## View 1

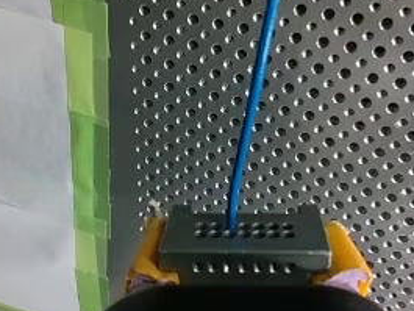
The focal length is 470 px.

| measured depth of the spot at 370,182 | 38.7 centimetres |
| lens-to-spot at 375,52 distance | 33.6 centimetres |
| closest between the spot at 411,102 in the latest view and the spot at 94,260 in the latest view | The spot at 411,102 in the latest view |
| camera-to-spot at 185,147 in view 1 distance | 43.1 centimetres |
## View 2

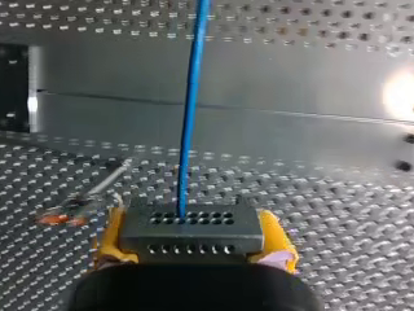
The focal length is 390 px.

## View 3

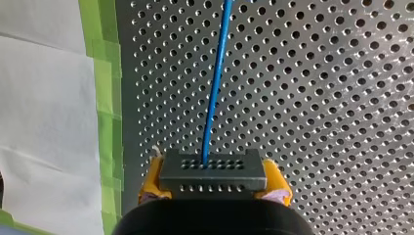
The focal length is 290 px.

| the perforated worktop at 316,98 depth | 34.9 centimetres |
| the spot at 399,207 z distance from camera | 39.6 centimetres |
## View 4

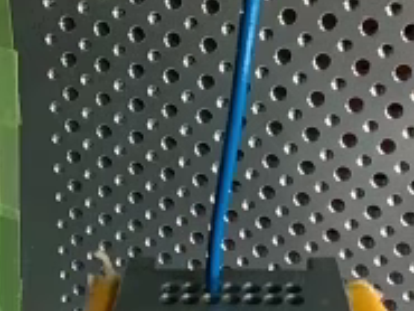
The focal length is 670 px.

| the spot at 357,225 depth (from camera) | 38.2 centimetres |
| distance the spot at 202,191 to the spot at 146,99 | 6.3 centimetres |
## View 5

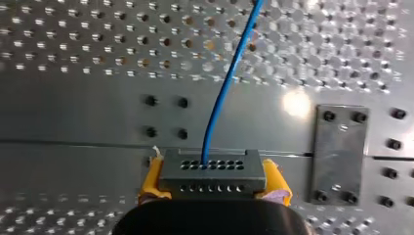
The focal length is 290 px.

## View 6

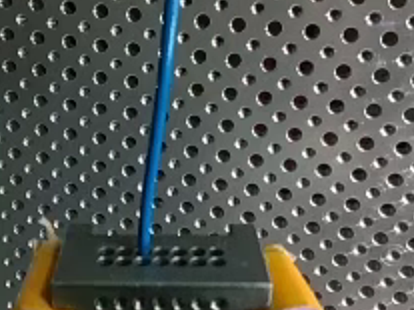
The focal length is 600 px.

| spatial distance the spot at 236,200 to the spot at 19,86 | 15.8 centimetres |
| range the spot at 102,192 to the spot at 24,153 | 5.9 centimetres |
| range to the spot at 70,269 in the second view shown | 49.3 centimetres |
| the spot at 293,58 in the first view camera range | 35.5 centimetres |
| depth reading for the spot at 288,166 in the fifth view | 29.5 centimetres |
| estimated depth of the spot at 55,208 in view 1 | 53.8 centimetres |
